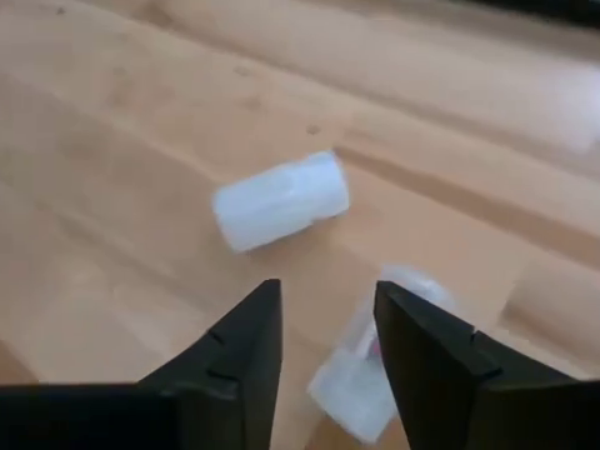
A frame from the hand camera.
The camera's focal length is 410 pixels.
(1) Along the viewing direction, how far away is the spot at [340, 81]?
Solution: 0.248 m
(2) What depth does the camera see the spot at [396, 204] at?
Solution: 0.206 m
(3) What's the range from the camera to the spot at [4, 41]?
Solution: 0.339 m
(4) Say how far the spot at [578, 126] is from the spot at [340, 81].
Solution: 0.131 m
(5) Work out how far the spot at [305, 196] is from the camera's viewpoint.
Solution: 0.180 m
